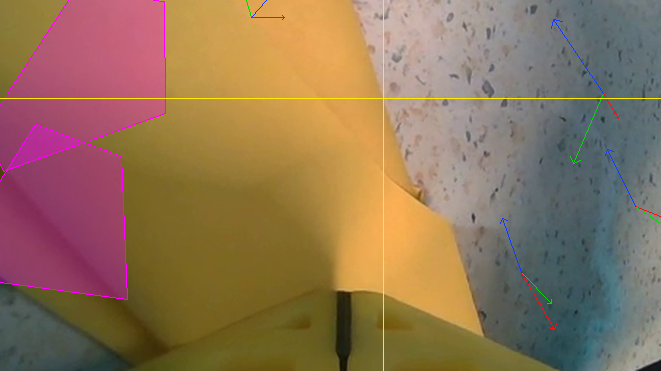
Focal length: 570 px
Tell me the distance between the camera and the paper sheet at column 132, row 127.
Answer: 7.2 cm.
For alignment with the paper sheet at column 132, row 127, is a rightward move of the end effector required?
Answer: No.
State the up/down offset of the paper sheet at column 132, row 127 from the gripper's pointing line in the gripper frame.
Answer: Up by 3.8 cm.
